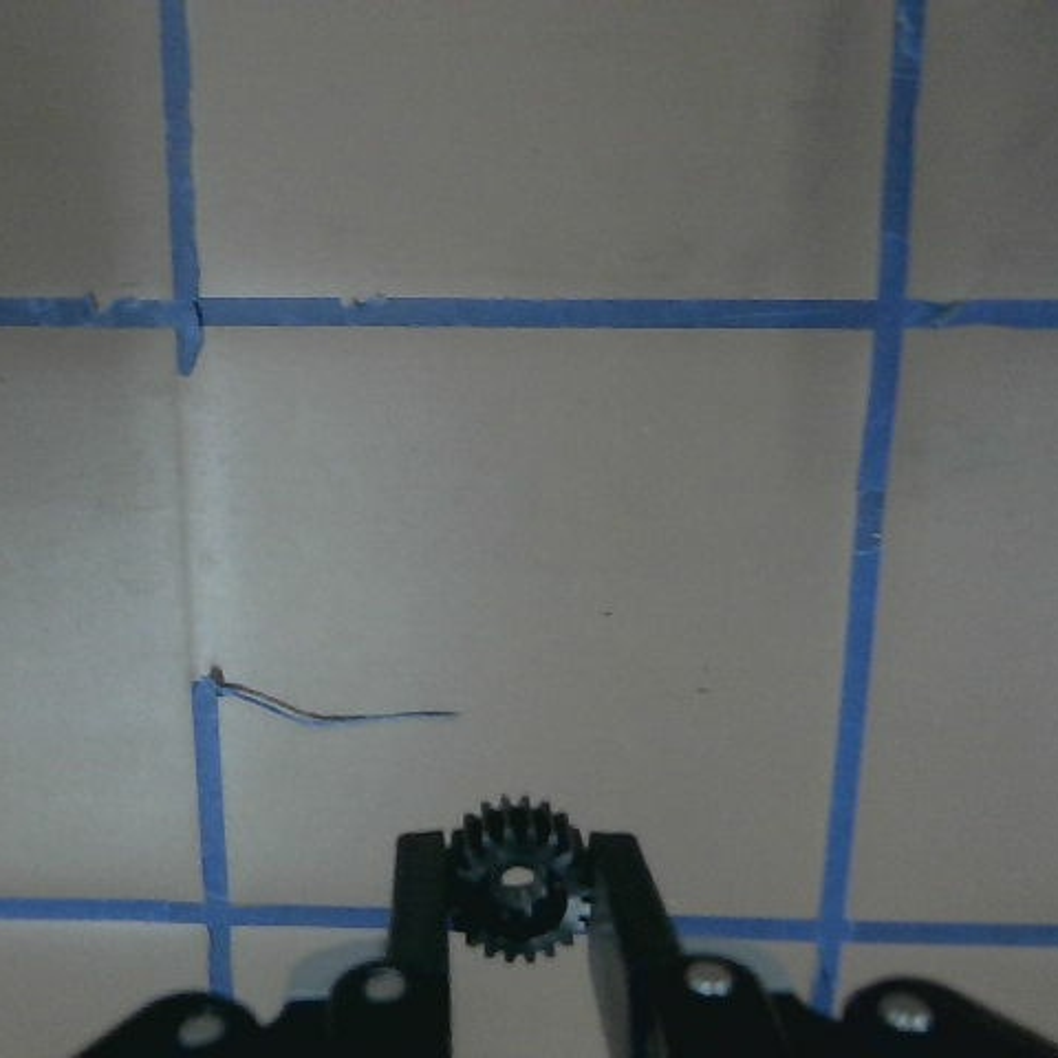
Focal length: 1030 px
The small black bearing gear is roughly 18 mm across.
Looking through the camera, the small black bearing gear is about 147 mm away.
